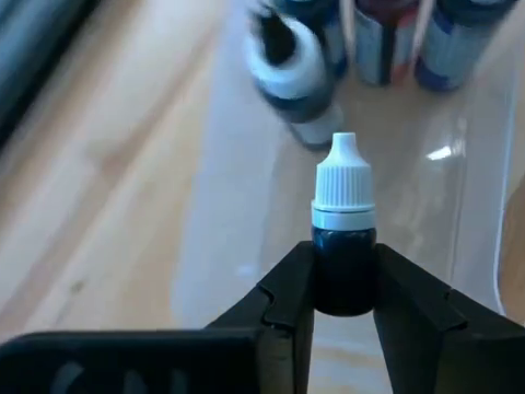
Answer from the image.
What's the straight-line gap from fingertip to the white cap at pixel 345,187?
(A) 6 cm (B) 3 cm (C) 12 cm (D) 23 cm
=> B
